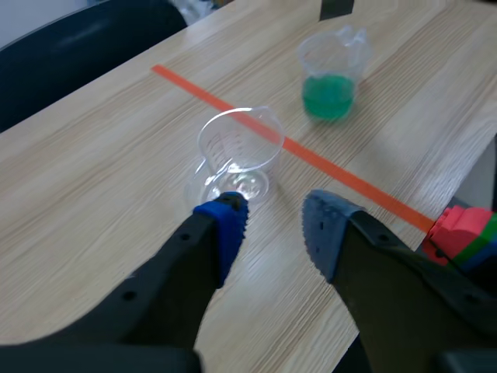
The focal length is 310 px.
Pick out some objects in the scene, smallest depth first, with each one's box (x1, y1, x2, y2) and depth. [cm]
1. orange tape strip: [151, 64, 434, 232], 36.4 cm
2. clear plastic measuring cup: [186, 106, 284, 207], 38.7 cm
3. clear plastic measuring cup: [298, 26, 371, 120], 45.2 cm
4. black chair: [0, 0, 186, 132], 54.4 cm

